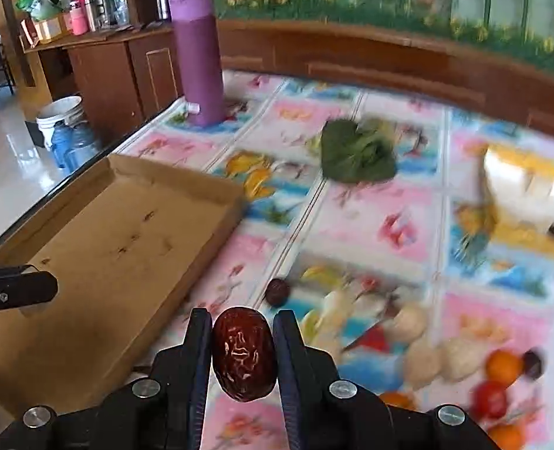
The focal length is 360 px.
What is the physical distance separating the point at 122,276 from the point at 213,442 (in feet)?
0.586

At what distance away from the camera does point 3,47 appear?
1.627 m

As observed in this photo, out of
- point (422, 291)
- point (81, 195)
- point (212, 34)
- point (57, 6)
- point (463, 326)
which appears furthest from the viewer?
point (57, 6)

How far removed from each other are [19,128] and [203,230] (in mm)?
3058

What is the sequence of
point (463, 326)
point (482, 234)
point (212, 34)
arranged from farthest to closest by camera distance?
point (212, 34) → point (482, 234) → point (463, 326)

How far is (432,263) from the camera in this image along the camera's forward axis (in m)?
0.328

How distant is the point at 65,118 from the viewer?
1.603 metres

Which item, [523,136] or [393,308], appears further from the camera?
[523,136]

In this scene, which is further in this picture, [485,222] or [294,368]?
[485,222]

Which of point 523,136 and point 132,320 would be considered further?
point 523,136

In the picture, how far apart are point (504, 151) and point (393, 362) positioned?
347 millimetres

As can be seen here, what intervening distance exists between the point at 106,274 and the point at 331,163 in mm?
277

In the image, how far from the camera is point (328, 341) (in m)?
0.274

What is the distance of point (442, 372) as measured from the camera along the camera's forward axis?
23.4cm

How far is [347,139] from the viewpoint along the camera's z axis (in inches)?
16.26

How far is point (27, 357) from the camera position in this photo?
0.245 m

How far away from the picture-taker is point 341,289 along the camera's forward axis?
1.016 ft

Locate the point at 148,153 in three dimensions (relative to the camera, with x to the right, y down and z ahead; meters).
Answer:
(-0.183, -0.104, 0.488)

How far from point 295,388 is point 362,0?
4.538 feet

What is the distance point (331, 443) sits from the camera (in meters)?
0.067

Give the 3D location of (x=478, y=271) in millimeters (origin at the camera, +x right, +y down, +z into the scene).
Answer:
(202, 45, 318)

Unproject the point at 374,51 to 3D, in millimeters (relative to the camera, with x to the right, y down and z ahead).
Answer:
(354, -603, 1134)

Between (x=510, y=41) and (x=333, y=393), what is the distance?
4.602ft
